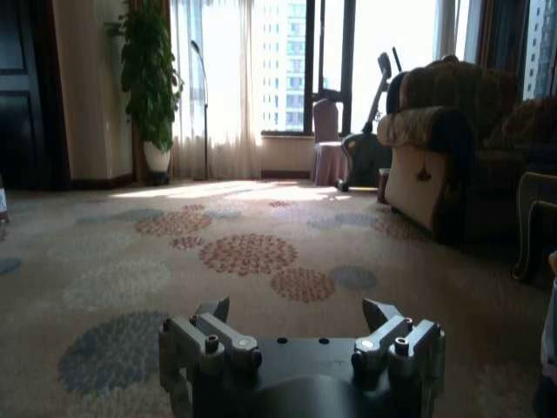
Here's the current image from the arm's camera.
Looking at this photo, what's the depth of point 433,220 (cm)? Roughly 187.9 cm.
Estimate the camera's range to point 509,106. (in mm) 2323 mm or so.
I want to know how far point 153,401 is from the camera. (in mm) Its depth is about 741 mm.
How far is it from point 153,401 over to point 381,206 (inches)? 97.6 in or so.
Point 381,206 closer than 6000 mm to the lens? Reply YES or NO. YES
